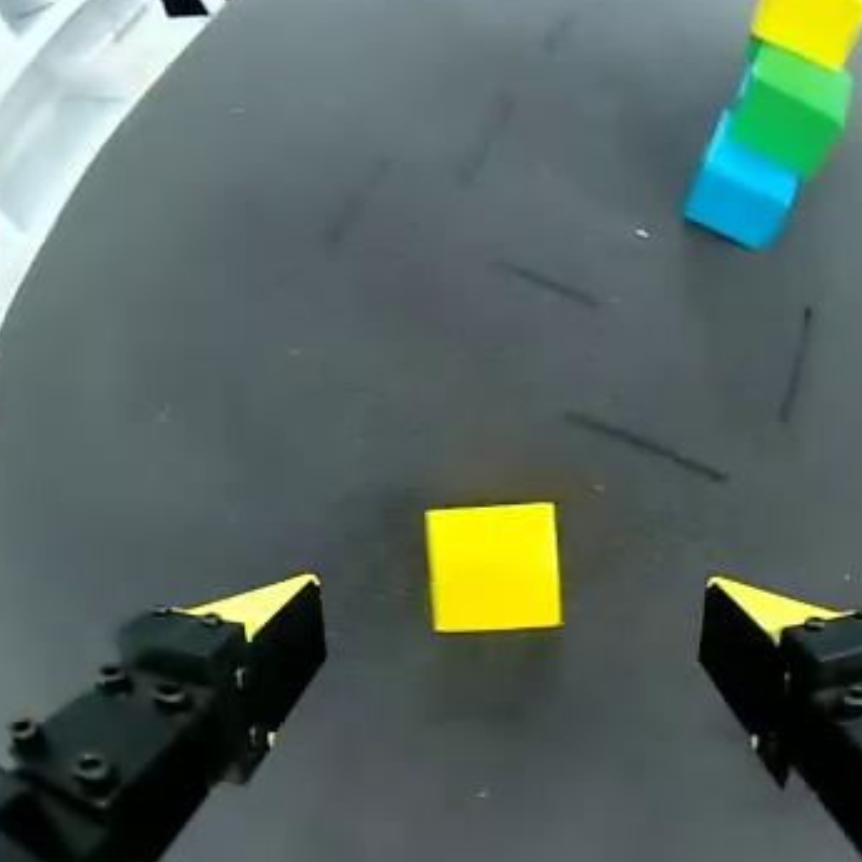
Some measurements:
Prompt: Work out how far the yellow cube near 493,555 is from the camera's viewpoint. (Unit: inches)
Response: 4.7 inches

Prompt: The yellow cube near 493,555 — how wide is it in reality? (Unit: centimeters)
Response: 3.0 centimeters

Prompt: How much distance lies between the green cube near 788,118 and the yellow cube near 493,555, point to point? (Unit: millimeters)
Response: 145 millimeters

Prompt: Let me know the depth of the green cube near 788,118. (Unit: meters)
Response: 0.122 meters

